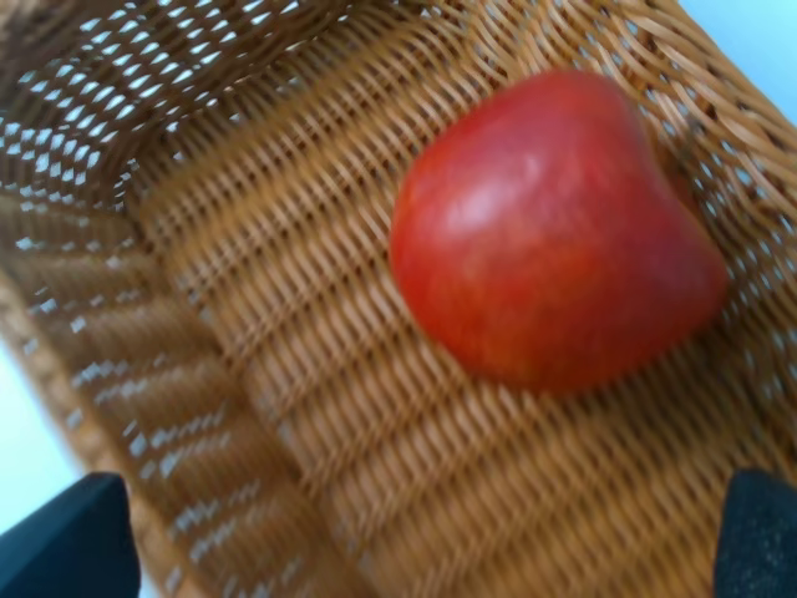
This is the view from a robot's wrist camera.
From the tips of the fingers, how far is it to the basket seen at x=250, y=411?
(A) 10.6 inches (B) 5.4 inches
B

